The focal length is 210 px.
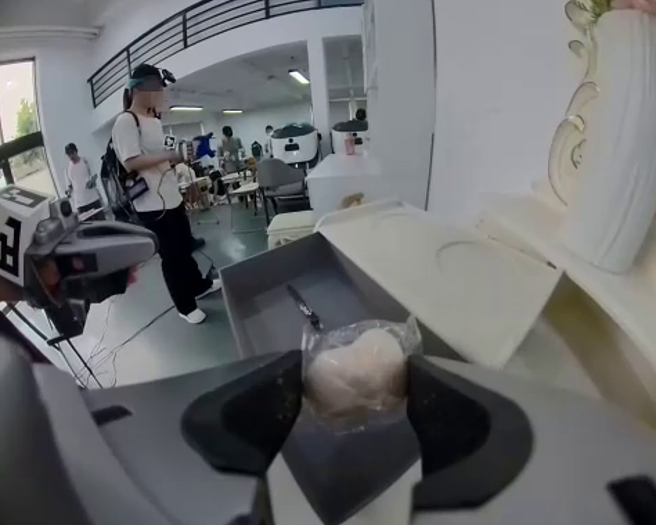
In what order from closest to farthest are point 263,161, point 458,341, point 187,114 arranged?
point 458,341 → point 263,161 → point 187,114

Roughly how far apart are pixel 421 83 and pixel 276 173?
1.44 metres

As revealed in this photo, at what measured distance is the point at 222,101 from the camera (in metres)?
3.26

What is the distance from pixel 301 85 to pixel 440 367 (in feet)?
14.32

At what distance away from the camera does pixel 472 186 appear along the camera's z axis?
490 mm

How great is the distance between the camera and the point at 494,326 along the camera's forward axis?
103mm

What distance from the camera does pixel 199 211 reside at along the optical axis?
3.35 m

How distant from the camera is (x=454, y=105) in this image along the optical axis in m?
0.52

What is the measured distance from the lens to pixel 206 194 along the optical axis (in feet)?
10.96

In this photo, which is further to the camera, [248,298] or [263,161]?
[263,161]

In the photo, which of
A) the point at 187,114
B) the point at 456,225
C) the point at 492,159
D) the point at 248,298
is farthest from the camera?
the point at 187,114

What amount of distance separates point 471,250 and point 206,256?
230.0 cm

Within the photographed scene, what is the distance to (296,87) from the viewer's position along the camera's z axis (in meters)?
3.08

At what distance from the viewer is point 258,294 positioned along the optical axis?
263mm

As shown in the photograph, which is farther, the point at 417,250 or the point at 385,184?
the point at 385,184

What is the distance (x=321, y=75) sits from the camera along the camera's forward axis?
2222 mm

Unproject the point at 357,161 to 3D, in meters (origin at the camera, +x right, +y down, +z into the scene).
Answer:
(0.174, -0.634, 1.216)

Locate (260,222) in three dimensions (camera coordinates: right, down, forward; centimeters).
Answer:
(-83.4, -48.9, 254.4)

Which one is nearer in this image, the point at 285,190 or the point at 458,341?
the point at 458,341

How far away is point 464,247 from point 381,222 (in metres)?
0.11

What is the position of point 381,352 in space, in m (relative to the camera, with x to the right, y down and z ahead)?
(0.024, 0.042, 0.090)

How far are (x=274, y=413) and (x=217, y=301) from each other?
1644mm

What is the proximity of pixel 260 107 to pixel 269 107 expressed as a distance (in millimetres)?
165
